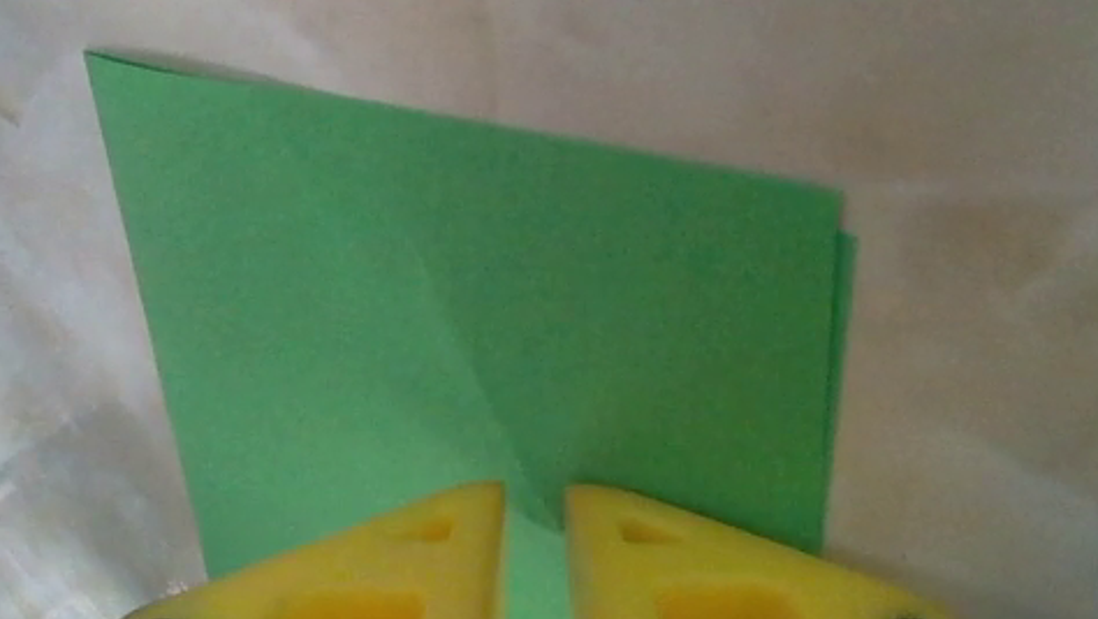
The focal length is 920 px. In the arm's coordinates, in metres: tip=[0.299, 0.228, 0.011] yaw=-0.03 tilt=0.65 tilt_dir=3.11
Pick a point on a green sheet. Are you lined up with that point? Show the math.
Green sheet: pixel (406, 302)
Where the gripper would land if it went straight down: (551, 520)
Error right in the picture ~ -0.018 m
Error up in the picture ~ 0.020 m
Picture right, in the arm's axes = (cos(yaw), sin(yaw)) = (cos(-0.03), sin(-0.03)) = (1.000, -0.030)
Picture up, in the arm's axes = (-sin(yaw), cos(yaw)) = (0.030, 1.000)
Move = error right * picture right + error up * picture up = -0.018 * (1.000, -0.030) + 0.020 * (0.030, 1.000) = (-0.017, 0.021) m
Goal = tip + move = (0.299, 0.228) + (-0.017, 0.021) = (0.282, 0.249) m
Distance to move = sqrt((-0.017)**2 + 0.021**2) = 0.027 m
Lined up (within 0.02 m)? 0.027 >= 0.02, so no
